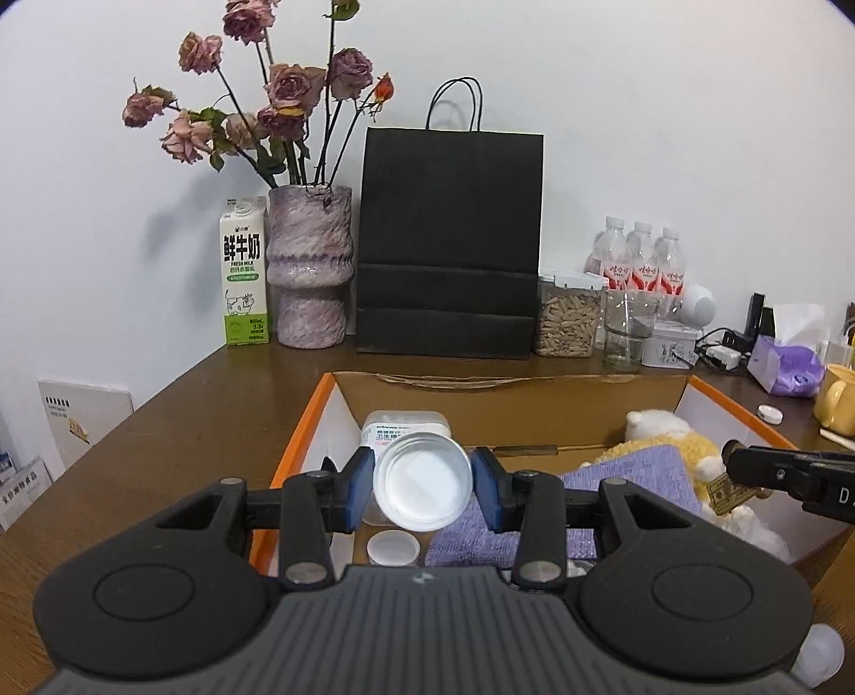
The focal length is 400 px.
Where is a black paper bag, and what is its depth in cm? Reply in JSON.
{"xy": [449, 240], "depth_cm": 52.9}
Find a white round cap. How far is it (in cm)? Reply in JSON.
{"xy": [424, 494], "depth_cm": 14.3}
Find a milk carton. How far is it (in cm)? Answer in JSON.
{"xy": [242, 272], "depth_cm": 55.5}
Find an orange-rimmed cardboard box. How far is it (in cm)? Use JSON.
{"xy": [298, 443], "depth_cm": 19.8}
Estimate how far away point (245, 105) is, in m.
0.554
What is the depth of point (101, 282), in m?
0.655
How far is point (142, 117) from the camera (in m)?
0.387
